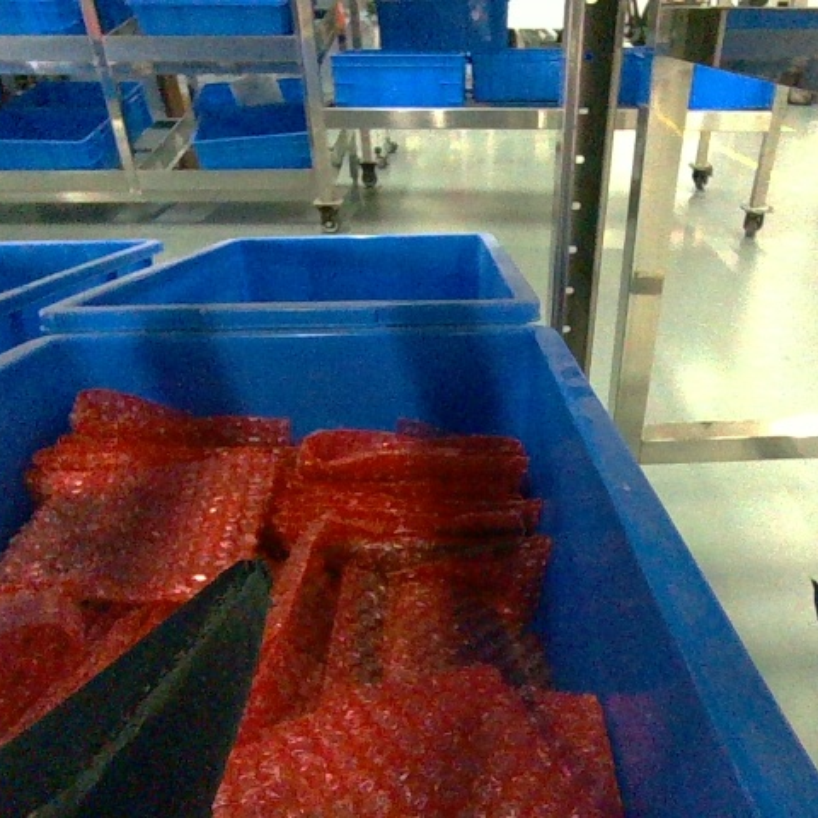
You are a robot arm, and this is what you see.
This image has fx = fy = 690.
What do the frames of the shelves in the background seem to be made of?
They seem to be made of shiny metal, such as stainless steel.
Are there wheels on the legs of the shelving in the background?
Yes, there are casters.
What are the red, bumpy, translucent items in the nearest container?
They look like pouches or sheets of red bubble wrap.
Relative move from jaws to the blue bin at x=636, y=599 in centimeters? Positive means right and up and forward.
[+4, -8, +8]
